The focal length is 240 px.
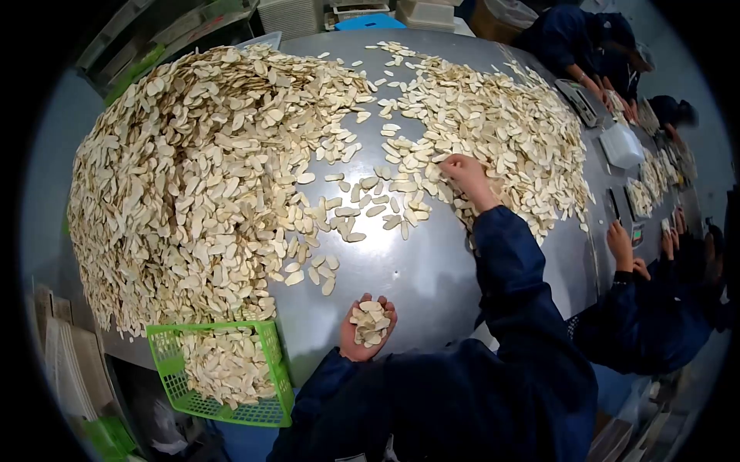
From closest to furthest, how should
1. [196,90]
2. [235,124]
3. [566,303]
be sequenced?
[196,90]
[235,124]
[566,303]

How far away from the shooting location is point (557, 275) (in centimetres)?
48.9

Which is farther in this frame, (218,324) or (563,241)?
(563,241)

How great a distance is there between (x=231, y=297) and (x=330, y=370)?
23.4cm

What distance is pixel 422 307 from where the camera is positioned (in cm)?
45.7

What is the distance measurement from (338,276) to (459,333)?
0.275 m

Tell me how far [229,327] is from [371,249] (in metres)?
0.338

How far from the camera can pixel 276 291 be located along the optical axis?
449 mm

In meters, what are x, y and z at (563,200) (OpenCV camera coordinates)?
(0.498, -0.122, 0.506)

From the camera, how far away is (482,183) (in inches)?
15.76

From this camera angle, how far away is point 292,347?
0.435m

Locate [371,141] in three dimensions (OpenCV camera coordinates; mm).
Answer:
(-25, -238, 510)

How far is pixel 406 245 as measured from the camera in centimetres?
47.8

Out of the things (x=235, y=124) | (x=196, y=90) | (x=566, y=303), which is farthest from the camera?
(x=566, y=303)

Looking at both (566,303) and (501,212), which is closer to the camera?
(501,212)

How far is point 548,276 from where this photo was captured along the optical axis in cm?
48.6

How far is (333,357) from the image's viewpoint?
404 millimetres

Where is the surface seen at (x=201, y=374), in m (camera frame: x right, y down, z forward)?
(-0.389, 0.279, 0.338)

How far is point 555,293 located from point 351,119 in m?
0.674

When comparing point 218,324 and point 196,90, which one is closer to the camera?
point 196,90

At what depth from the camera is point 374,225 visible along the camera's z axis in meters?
0.481

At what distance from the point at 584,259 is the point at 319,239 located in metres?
0.725

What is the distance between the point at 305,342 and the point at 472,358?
12.87 inches
